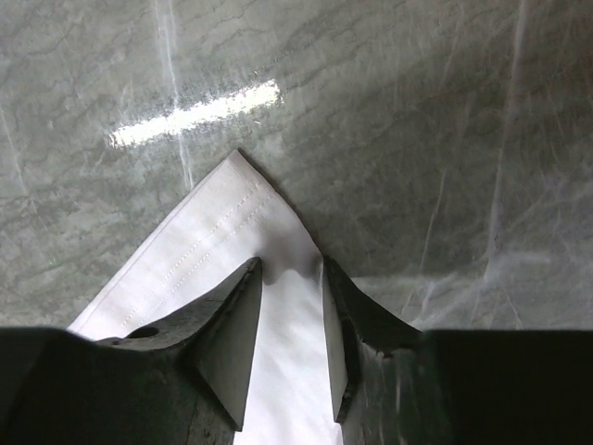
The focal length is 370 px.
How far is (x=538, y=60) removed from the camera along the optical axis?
0.109 meters

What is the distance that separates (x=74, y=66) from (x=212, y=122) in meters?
0.054

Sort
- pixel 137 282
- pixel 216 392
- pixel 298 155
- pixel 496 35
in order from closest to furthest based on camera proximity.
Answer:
pixel 216 392, pixel 496 35, pixel 298 155, pixel 137 282

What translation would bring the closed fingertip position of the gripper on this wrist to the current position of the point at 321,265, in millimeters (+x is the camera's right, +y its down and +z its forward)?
(13, 0, 1)

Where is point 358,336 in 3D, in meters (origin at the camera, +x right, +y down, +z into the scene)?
(0.011, 0.023, 0.071)

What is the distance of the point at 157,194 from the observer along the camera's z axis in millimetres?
148

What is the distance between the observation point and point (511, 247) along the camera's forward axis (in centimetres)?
13.6

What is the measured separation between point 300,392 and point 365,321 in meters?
0.120

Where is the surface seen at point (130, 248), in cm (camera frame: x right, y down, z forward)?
(-7.8, 1.3, 16.3)

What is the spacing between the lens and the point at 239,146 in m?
0.134

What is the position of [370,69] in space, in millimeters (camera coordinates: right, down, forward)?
(21, -49, 117)

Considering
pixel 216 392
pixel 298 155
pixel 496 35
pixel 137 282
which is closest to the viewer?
pixel 216 392

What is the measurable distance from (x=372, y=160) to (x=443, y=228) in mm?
38

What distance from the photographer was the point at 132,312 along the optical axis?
180 mm

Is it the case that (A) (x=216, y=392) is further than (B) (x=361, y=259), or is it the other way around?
(B) (x=361, y=259)

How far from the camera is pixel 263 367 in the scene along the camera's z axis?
0.180 meters

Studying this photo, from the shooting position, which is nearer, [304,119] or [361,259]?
[304,119]

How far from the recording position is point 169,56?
12.4cm

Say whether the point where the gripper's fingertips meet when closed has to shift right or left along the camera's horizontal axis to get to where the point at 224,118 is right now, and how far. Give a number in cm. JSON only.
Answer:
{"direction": "left", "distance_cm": 2.3}

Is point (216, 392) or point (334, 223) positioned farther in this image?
point (334, 223)

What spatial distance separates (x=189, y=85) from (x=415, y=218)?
9.5 cm

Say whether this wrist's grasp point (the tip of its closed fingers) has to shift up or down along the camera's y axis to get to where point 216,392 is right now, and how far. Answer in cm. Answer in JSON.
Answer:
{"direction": "down", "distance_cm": 1.8}

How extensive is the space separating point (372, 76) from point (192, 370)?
100mm

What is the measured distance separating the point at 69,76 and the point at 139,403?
13.0 centimetres

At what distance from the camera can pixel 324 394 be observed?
18.3 cm

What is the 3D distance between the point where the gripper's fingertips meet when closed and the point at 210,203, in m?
0.041

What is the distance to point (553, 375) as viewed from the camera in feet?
0.102
